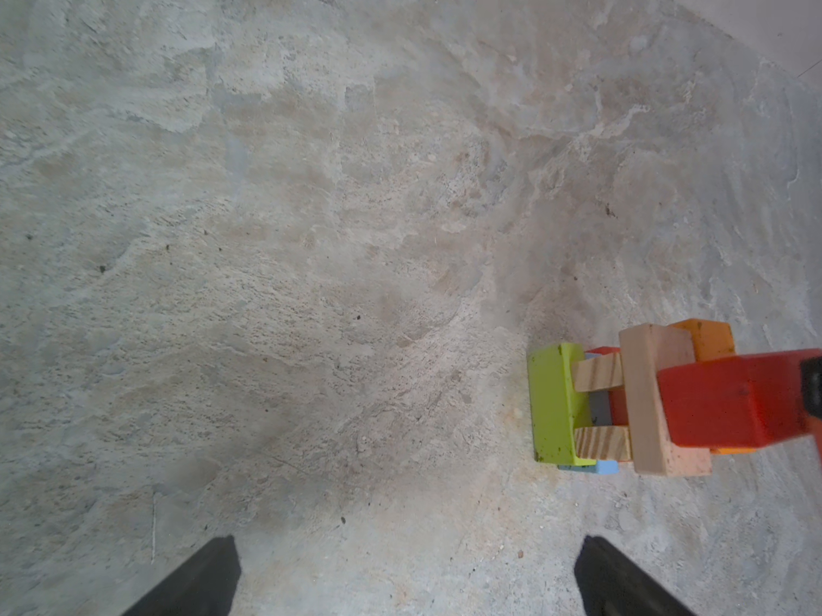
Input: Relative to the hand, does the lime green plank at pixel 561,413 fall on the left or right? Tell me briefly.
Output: Right!
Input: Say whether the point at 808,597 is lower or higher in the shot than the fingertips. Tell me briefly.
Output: The point at 808,597 is lower in the shot.
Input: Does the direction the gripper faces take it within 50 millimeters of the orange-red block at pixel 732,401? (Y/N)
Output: N
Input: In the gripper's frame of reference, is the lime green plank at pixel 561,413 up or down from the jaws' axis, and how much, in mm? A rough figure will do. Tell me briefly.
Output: Move 29 millimeters down.
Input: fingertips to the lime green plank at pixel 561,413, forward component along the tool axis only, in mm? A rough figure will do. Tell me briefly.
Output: 96 millimeters.
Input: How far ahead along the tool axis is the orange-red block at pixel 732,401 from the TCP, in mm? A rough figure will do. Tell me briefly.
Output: 44 millimeters more.
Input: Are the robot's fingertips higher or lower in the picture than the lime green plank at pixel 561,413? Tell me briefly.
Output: In the picture, the robot's fingertips appear lower than the lime green plank at pixel 561,413.
